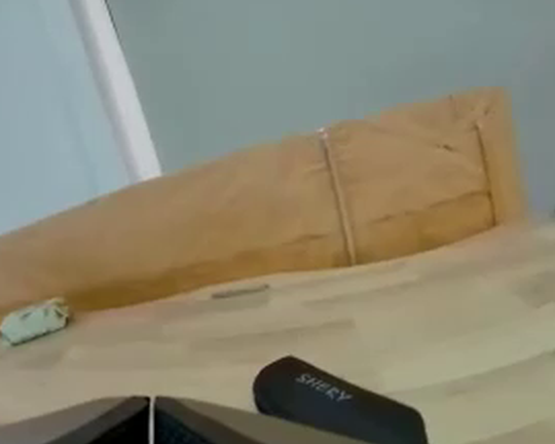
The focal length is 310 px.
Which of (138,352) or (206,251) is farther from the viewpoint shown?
(206,251)

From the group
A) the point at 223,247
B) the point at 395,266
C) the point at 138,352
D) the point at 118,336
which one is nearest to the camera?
the point at 138,352

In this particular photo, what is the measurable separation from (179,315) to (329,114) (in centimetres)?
61.6

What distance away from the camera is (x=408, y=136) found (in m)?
0.627

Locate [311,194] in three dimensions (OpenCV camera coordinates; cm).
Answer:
(6.7, -5.5, 64.3)

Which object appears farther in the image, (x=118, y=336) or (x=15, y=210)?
(x=15, y=210)

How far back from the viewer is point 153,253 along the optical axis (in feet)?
2.169

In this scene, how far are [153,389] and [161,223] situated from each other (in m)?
0.391

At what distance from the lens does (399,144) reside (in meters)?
0.628

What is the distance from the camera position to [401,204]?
648 mm

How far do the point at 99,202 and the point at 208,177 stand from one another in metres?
0.273

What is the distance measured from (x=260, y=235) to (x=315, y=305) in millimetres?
205

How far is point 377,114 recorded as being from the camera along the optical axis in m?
0.620

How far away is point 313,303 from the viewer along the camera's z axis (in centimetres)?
51.9

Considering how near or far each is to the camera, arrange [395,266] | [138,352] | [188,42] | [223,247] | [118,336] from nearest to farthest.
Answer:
1. [138,352]
2. [118,336]
3. [395,266]
4. [223,247]
5. [188,42]

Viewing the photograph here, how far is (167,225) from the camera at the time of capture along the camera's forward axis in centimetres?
65.0

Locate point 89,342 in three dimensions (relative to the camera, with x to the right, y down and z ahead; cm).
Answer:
(-34.2, 23.4, 48.2)

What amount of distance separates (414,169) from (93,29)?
818mm

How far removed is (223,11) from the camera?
745 mm

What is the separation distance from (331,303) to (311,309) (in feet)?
0.117

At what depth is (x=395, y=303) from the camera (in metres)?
0.467

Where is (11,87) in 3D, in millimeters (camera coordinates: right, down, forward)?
(-712, -417, 620)

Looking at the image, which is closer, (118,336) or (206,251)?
(118,336)
